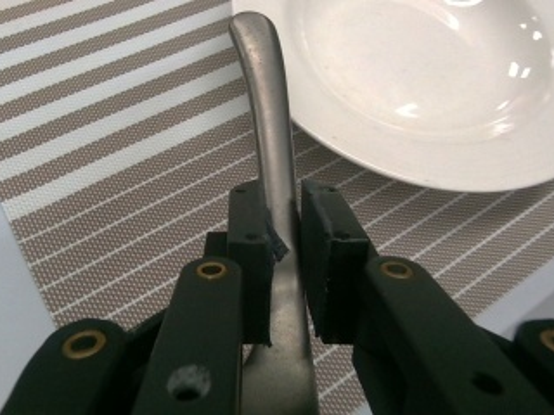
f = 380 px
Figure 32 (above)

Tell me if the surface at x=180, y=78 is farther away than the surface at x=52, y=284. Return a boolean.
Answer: True
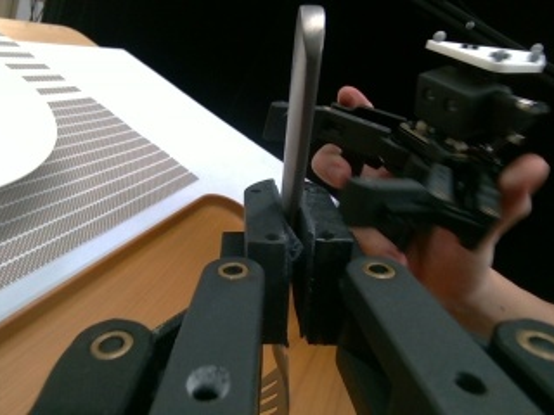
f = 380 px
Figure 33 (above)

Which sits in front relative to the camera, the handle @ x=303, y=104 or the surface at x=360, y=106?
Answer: The handle @ x=303, y=104
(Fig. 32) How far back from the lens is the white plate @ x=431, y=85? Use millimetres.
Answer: 232 mm
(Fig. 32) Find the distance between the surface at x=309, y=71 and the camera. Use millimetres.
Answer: 201 mm
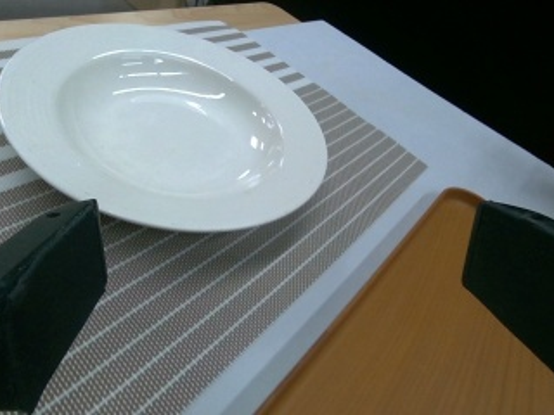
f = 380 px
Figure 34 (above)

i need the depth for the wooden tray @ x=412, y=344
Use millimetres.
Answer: 227 mm
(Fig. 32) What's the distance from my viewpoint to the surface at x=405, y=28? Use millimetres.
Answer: 248 mm
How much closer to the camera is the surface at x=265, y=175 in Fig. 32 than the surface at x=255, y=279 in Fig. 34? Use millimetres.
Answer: 107 mm
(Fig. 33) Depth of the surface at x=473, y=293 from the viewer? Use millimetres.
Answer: 266 mm
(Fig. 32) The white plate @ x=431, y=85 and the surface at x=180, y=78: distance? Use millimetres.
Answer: 149 mm
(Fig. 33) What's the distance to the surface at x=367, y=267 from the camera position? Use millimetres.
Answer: 77 mm
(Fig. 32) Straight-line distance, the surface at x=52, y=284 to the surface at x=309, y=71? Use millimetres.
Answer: 164 mm
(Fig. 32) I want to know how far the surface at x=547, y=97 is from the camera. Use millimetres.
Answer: 215 mm
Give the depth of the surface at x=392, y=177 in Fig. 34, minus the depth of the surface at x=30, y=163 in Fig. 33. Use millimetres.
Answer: 140 mm
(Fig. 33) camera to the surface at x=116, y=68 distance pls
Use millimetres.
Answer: 496 mm
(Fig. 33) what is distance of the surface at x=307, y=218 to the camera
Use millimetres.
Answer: 89 mm
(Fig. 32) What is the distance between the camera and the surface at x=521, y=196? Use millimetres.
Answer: 220 mm
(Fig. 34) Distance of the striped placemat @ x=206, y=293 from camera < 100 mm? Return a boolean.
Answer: False
